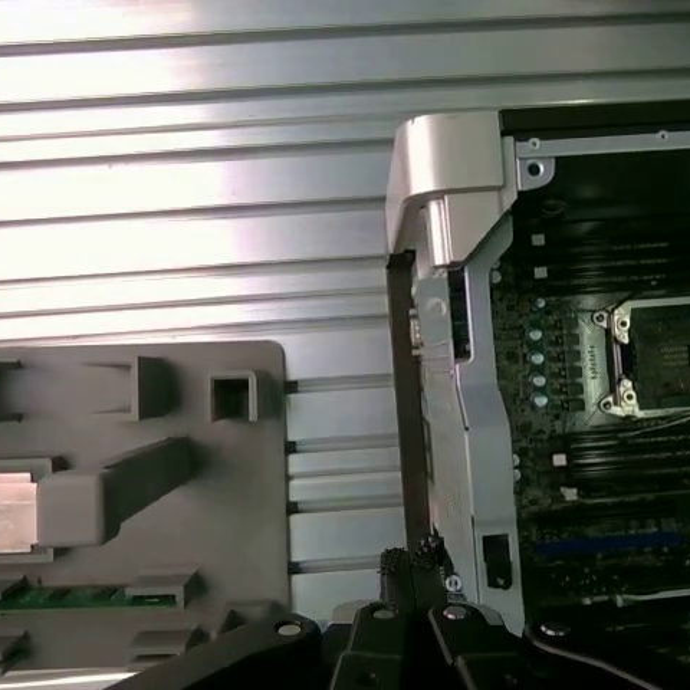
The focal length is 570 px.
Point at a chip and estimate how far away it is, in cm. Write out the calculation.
Pixel: (677, 345)
Edges: (671, 306), (677, 406)
Apparent size = √((677 − 671)² + (406 − 306)²) = 100 px
True size ≈ 6.5 cm
Depth = focal length × true size ÷ apparent size = 570 × 6.5 ÷ 100 = 37.0 cm
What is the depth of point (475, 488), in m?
0.209
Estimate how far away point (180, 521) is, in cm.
36.8
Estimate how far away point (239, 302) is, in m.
0.380
